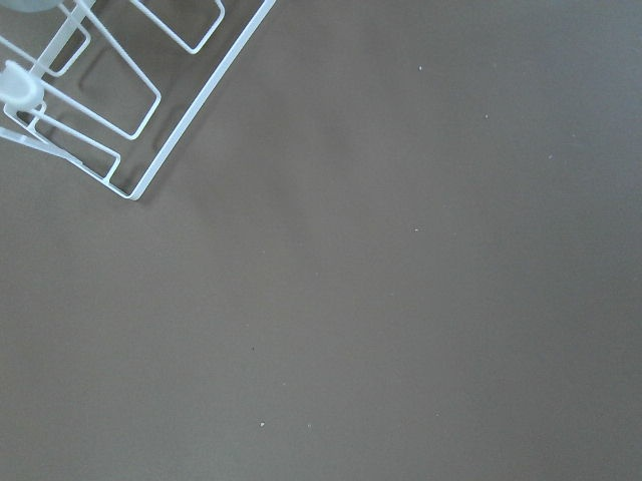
In this picture, how far from the camera is the surface at 491,165? Give it in centimeters. Number only.
37.6

In this picture, how far from the camera is the surface at 591,366? Give it in centimeters. Number only.
37.1

In this picture, how far from the camera is the surface at 396,87? Give it in centimeters. Number only.
38.0

In this picture, how far from the camera is the surface at 374,238? Give it in centimeters. Number only.
37.9

In this picture, how far from the camera is the surface at 507,89? Give it in centimeters. Number only.
37.7

